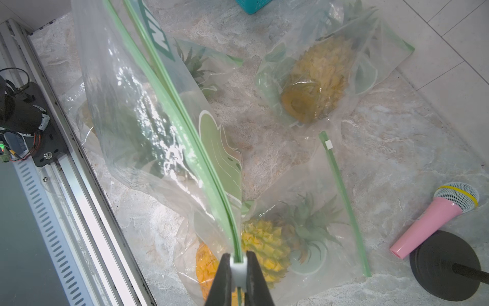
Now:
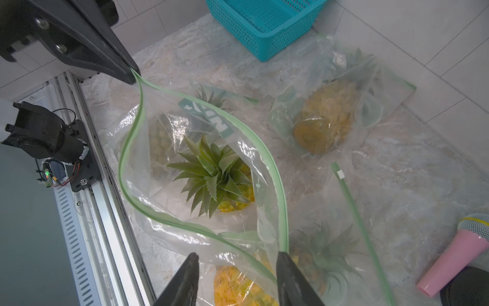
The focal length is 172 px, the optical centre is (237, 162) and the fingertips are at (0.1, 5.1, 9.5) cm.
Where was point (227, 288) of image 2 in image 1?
[208, 261]
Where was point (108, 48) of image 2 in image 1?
out of view
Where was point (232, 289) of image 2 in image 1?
[214, 262]
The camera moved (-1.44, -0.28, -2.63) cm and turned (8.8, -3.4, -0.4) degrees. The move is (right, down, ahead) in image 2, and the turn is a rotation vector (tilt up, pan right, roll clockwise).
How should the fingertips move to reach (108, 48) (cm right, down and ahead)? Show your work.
Match in image 1: out of view, so can't triangulate
Depth ≈ 13.8 cm
Right of the camera ≈ -10.3 cm
Down from the camera ≈ -8.6 cm
From the fingertips = (right, down, depth) - fingertips = (-10.3, -8.6, 13.8) - (0.1, 5.1, 9.5) = (-10.4, -13.7, 4.3) cm
Is that point where the fingertips would close? no
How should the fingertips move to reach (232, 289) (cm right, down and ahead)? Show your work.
Match in image 1: (214, 262)
Lens distortion: small, but non-square pixels can throw off triangulation
Depth ≈ 28.8 cm
Right of the camera ≈ -0.7 cm
Down from the camera ≈ 19.8 cm
From the fingertips = (right, down, depth) - fingertips = (-0.7, 19.8, 28.8) - (0.1, 5.1, 9.5) = (-0.8, 14.7, 19.3) cm
Is that point where the fingertips would close? no
